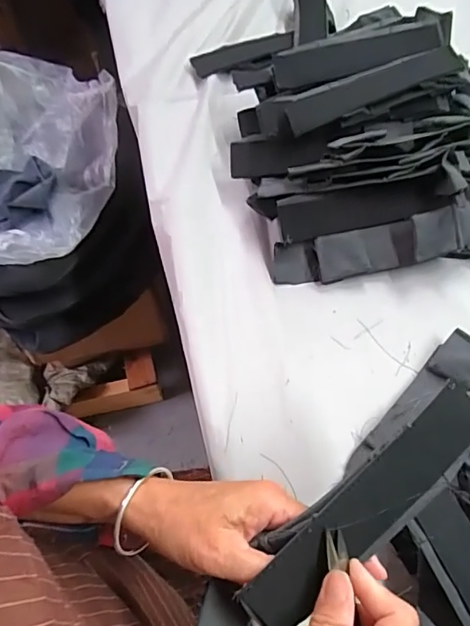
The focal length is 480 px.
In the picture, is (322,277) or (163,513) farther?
(322,277)

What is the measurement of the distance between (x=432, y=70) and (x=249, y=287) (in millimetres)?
283

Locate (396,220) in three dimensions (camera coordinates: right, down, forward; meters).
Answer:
(0.173, -0.086, 0.505)

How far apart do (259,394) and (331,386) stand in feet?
0.231

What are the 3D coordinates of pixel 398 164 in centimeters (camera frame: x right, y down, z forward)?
(16.6, -13.5, 48.5)

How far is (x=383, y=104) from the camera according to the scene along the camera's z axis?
514 mm

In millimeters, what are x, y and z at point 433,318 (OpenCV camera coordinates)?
(209, 13, 479)

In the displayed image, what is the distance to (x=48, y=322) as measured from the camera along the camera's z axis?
35.99 inches

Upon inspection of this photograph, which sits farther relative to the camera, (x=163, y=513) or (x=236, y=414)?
(x=236, y=414)

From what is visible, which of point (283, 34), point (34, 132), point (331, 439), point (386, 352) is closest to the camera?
point (331, 439)

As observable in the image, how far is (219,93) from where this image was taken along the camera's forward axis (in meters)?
0.691

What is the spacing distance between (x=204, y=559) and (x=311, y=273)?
33.9 cm

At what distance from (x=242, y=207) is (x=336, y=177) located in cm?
11.6

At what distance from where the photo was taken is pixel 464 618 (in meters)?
0.280

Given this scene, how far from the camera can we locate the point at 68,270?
0.902 metres

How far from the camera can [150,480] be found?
0.280m

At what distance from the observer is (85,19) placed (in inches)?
55.86

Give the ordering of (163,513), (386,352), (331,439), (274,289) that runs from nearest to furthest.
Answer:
1. (163,513)
2. (331,439)
3. (386,352)
4. (274,289)

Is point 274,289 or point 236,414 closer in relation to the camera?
point 236,414

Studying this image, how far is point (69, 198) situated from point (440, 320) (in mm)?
717

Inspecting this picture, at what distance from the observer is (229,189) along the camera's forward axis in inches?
23.32

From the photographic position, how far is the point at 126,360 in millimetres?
1219
